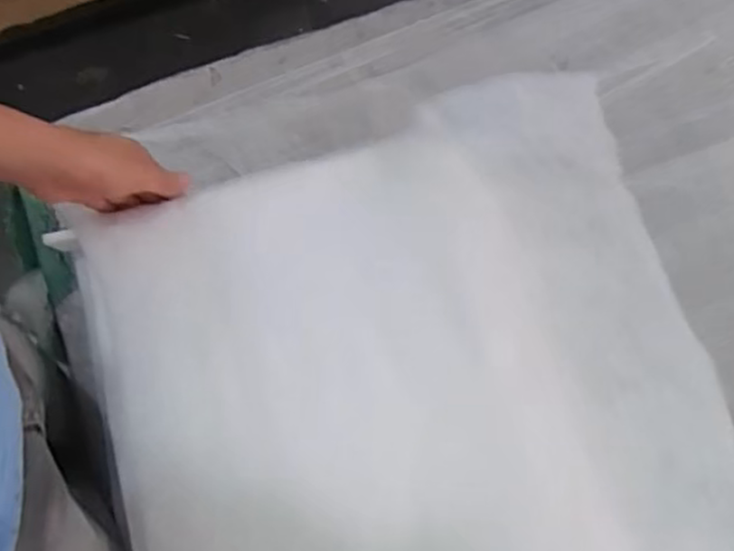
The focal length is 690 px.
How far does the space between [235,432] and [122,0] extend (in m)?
1.23

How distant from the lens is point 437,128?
2.269 feet

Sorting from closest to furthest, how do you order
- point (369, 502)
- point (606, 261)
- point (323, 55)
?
point (369, 502) < point (606, 261) < point (323, 55)

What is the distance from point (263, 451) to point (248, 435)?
0.069 ft

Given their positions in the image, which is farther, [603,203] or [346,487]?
[603,203]

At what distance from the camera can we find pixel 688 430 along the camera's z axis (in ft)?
2.18

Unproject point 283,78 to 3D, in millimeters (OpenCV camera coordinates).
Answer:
(-97, -229, 792)

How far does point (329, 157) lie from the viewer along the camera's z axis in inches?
27.37

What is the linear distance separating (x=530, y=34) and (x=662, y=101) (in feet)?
0.55

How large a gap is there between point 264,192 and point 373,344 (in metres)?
0.18

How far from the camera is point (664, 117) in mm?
783

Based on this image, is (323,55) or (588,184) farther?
(323,55)

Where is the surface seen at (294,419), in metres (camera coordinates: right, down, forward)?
(-0.069, 0.135, 0.660)

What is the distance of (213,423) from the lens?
25.59 inches

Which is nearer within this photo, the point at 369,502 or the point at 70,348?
the point at 369,502

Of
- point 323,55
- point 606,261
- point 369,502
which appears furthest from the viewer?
point 323,55

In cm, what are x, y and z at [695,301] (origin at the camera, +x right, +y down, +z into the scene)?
(34.1, 2.6, 72.7)

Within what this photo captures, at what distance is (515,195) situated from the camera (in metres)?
0.69

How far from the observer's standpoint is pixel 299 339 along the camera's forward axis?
0.68 meters

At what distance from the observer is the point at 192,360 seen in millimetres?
664

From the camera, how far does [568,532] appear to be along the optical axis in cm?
60.6

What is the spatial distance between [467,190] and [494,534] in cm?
31.5

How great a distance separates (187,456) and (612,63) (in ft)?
2.05
